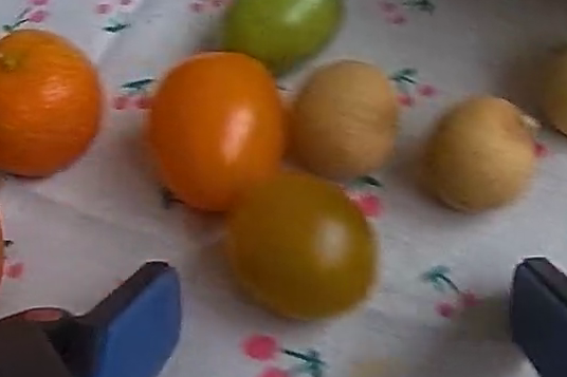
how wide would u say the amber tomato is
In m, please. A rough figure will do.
0.03 m.
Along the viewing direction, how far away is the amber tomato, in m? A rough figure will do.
0.15 m.
